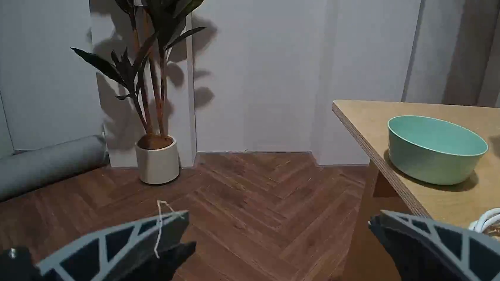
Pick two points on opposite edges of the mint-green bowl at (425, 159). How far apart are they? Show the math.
Actual span ≈ 9.8 cm
Edges: (388, 138), (477, 162)
Span in pixels = sqrt((477 - 388)^2 + (162 - 138)^2) = 92 px
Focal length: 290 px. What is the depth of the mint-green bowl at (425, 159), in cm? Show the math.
Depth = focal length * actual span / span in pixels = 290 * 9.8 / 92 = 30.9 cm
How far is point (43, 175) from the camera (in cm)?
135.6
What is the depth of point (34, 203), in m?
1.251
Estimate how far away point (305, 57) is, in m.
1.775
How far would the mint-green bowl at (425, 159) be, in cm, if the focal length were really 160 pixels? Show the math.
Depth = focal length * actual span / span in pixels = 160 * 9.8 / 92 = 17.0 cm
